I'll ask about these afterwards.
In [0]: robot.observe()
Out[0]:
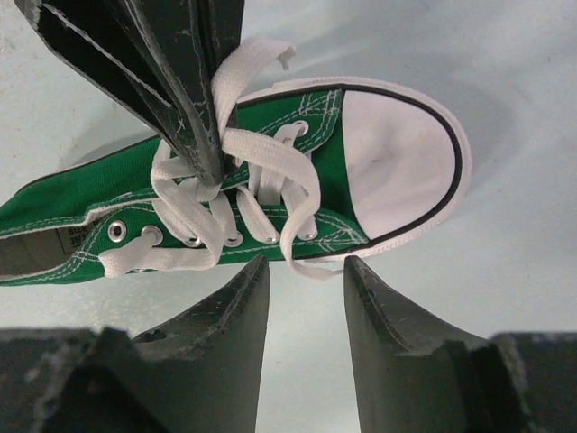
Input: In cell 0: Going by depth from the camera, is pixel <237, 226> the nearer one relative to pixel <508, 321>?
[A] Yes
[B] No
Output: A
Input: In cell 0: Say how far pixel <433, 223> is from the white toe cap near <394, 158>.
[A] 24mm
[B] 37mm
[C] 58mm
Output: B
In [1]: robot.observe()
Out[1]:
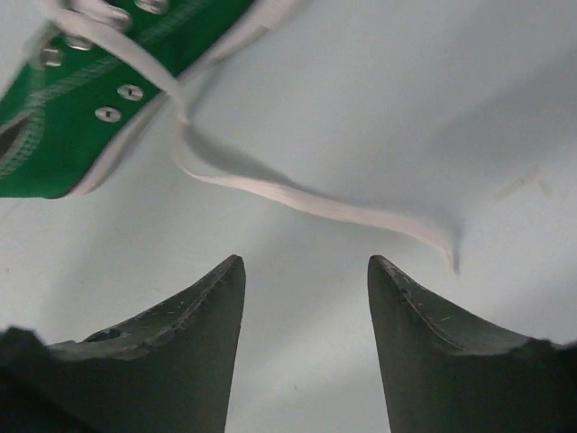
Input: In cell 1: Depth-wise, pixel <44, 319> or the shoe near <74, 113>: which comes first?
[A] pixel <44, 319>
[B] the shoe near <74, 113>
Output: B
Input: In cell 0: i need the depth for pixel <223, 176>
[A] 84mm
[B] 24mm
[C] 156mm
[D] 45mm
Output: C
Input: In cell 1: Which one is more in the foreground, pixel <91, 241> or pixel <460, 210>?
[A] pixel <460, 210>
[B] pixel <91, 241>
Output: A
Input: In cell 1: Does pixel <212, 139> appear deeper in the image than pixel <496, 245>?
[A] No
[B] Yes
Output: B
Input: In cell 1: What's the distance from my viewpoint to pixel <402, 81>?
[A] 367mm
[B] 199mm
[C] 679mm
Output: B
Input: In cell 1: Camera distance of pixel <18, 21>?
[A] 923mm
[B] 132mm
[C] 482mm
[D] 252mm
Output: D
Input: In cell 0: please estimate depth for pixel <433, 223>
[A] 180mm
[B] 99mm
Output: A
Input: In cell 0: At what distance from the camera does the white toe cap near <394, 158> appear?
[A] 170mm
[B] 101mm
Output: A
